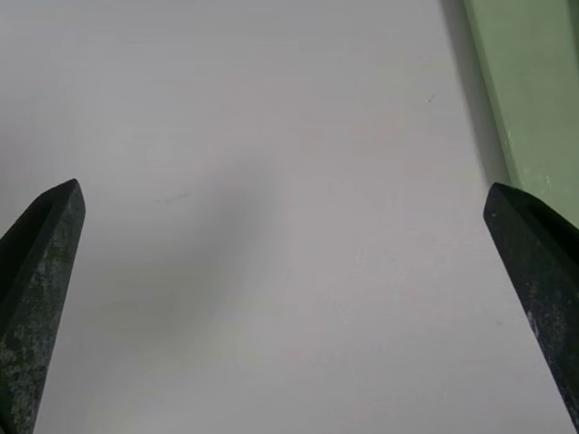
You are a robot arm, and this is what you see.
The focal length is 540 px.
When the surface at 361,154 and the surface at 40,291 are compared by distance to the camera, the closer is the surface at 40,291.
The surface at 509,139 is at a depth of 248 millimetres.
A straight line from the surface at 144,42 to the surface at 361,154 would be 119 millimetres long.
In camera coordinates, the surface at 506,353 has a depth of 240 millimetres.
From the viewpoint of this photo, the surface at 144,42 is 260 millimetres away.
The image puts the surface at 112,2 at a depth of 264 millimetres.
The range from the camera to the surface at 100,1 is 264 millimetres.
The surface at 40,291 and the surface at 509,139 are 215 millimetres apart.
